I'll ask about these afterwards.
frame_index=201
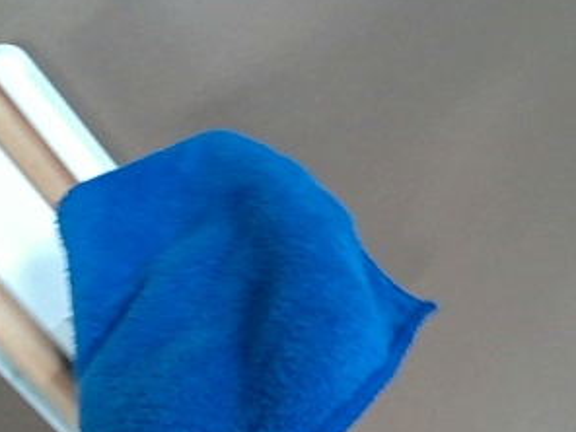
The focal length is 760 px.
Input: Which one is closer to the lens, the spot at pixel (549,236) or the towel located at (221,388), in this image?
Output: The towel located at (221,388)
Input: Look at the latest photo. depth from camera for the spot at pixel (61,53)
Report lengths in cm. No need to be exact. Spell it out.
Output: Thirty-six centimetres
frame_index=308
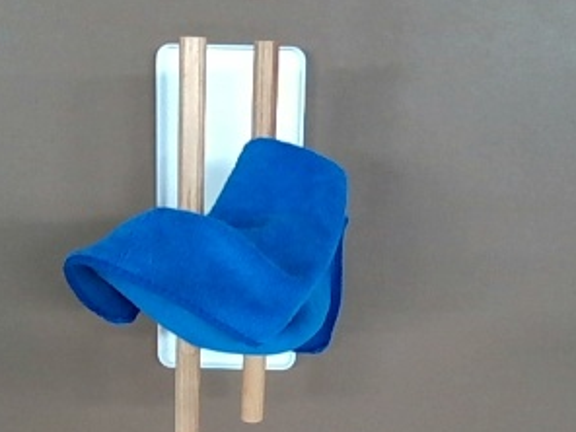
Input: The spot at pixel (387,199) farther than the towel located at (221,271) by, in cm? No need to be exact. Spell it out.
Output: Eighteen centimetres
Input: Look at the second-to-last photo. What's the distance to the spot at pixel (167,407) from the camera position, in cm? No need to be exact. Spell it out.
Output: Fourteen centimetres
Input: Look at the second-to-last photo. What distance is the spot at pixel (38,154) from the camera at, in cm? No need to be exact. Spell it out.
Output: Twenty-five centimetres
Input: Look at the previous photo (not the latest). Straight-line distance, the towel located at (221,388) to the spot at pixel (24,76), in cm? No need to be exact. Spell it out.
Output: Twenty-four centimetres
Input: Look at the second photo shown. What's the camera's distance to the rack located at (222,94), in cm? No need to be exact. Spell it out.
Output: Fifty-four centimetres
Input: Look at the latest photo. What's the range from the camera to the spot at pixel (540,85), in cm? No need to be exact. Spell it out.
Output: Fifty-six centimetres
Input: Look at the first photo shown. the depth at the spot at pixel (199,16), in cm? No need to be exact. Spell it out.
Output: Thirty-eight centimetres
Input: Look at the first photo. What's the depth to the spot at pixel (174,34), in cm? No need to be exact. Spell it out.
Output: Thirty-eight centimetres
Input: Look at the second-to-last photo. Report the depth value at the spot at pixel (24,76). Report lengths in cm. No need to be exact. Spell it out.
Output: Thirty-four centimetres
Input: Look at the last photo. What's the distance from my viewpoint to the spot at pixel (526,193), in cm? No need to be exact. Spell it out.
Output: Fifty-seven centimetres
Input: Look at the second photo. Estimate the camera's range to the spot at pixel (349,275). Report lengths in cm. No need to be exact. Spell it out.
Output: Fifty-eight centimetres
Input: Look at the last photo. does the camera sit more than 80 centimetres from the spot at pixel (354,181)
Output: No
